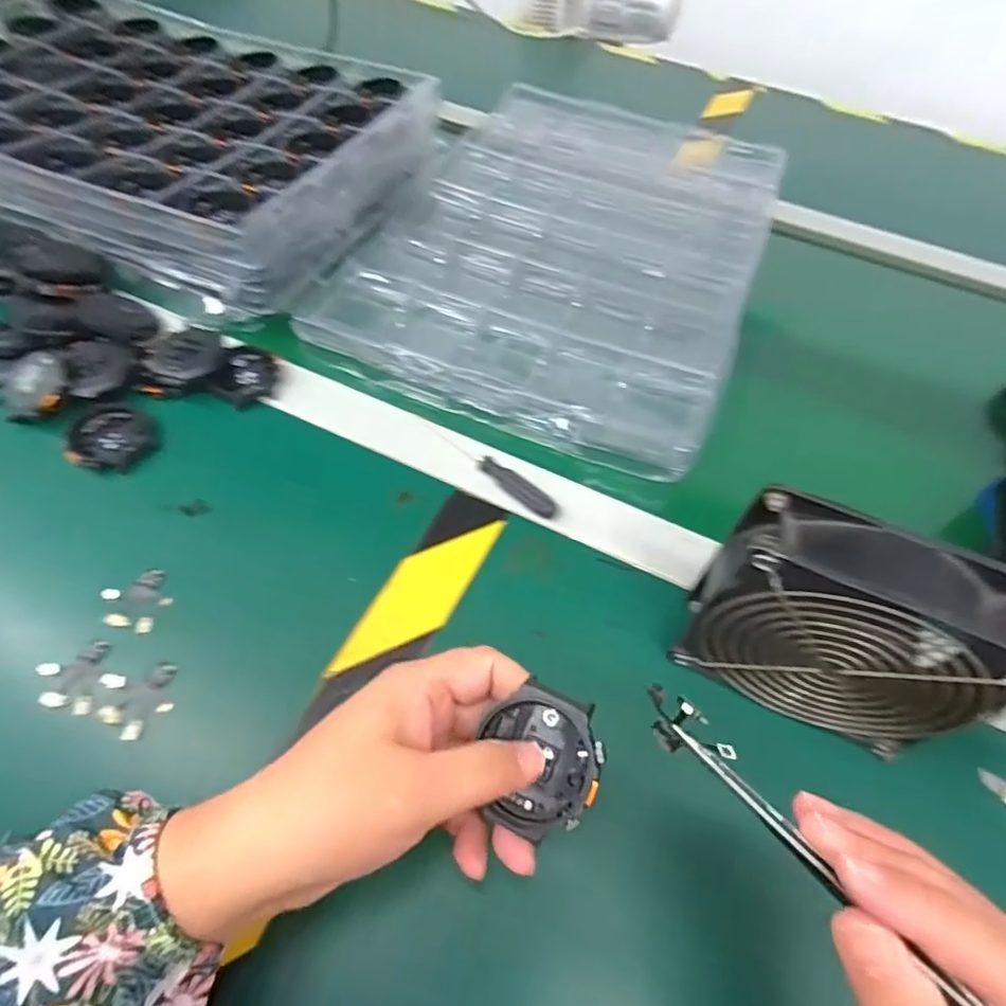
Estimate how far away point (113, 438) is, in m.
0.384
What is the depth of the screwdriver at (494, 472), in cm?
39.8
